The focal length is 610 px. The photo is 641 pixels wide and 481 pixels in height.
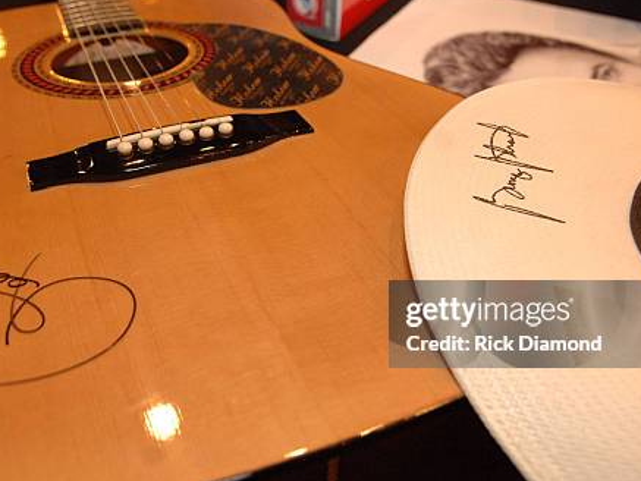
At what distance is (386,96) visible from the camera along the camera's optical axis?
545 millimetres

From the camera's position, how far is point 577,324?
0.32 m

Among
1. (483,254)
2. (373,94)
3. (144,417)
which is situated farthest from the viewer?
(373,94)

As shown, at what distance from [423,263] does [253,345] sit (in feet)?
0.35

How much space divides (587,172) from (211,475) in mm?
301

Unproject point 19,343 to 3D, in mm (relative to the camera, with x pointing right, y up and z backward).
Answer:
(-162, -56, -327)

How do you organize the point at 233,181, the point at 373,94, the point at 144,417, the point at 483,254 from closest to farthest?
the point at 144,417 < the point at 483,254 < the point at 233,181 < the point at 373,94

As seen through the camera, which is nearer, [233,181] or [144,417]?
[144,417]

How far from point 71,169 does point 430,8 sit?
551 mm

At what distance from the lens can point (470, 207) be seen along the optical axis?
15.0 inches

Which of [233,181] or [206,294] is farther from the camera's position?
[233,181]

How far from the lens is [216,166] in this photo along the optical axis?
0.47 metres

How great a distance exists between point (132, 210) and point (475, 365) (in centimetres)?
25

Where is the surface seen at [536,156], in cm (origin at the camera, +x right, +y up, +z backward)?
(15, 6, -42)

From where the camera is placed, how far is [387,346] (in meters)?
0.33

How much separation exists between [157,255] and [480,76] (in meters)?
0.44

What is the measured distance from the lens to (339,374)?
0.32 meters

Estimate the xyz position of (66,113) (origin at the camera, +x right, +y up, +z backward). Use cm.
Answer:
(-22, 11, -52)

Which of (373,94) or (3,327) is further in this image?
(373,94)

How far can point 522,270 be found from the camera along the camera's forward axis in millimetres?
341

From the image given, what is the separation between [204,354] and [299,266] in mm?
85

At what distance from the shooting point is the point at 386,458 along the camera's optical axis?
0.35m

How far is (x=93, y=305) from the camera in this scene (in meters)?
0.35
